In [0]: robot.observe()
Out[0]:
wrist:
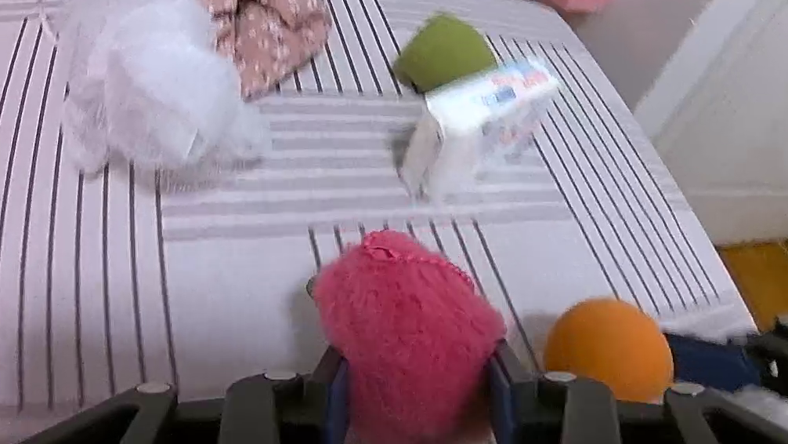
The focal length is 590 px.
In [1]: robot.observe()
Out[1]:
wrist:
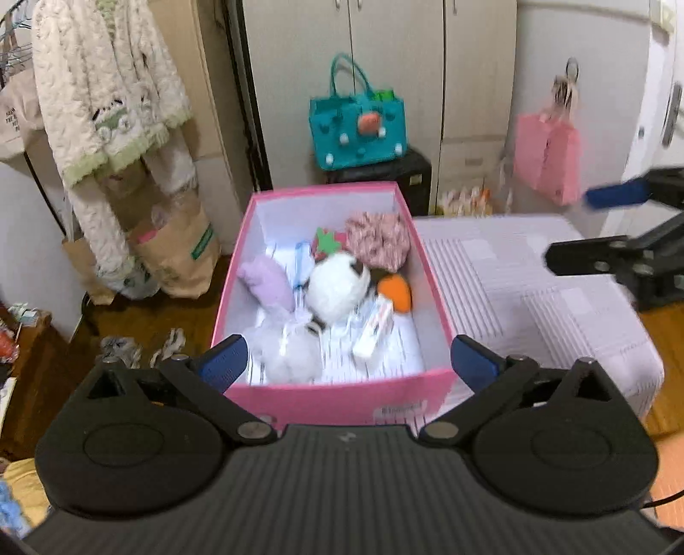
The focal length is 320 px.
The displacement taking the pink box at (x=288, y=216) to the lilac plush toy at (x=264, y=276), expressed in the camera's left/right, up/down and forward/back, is 11 mm to the left, 83 mm down and 94 mm back.
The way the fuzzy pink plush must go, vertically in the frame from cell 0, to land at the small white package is up.
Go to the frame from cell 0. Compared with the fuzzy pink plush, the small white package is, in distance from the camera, farther.
